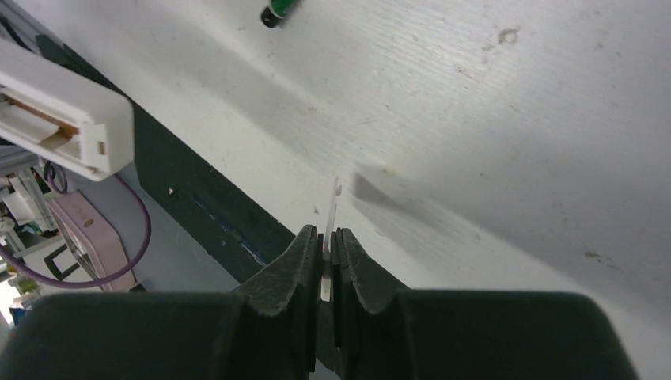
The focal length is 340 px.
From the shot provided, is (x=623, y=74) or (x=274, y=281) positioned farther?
(x=623, y=74)

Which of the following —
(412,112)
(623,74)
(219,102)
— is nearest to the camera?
(623,74)

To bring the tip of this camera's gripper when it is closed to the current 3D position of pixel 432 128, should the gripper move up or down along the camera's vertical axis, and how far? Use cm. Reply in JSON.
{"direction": "up", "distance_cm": 4.5}

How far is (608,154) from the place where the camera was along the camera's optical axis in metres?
0.116

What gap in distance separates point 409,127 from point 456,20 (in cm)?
4.8

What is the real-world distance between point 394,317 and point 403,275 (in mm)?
173

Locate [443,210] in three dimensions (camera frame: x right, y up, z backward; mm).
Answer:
(54, -10, -168)

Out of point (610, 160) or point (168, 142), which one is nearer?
point (610, 160)

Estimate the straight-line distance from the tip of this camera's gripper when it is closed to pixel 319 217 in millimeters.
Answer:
85

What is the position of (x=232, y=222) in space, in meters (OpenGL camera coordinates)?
(-0.094, -0.030, -0.321)

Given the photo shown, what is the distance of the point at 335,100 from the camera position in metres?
0.182

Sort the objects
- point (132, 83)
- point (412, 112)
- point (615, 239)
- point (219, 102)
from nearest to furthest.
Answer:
point (615, 239) < point (412, 112) < point (219, 102) < point (132, 83)

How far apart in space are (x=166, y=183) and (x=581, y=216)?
0.377m

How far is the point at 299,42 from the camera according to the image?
18.1 cm

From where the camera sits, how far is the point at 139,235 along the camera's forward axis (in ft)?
1.761

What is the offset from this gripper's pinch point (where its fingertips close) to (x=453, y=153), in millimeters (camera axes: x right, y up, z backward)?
(56, 34, -3)

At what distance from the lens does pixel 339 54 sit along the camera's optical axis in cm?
16.8

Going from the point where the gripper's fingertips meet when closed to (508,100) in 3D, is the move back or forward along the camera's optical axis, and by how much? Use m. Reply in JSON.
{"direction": "back", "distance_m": 0.021}

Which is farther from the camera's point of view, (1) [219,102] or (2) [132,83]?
(2) [132,83]

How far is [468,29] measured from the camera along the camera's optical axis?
12.7 cm

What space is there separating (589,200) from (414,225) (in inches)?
3.11

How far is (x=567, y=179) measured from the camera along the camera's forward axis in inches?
5.00

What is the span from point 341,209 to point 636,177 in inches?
5.58

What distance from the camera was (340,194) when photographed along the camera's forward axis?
0.691ft

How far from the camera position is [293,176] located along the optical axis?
0.233 metres

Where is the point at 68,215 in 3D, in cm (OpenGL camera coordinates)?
(-47.8, -4.8, -61.3)

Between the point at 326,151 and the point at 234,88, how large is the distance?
8.4 centimetres
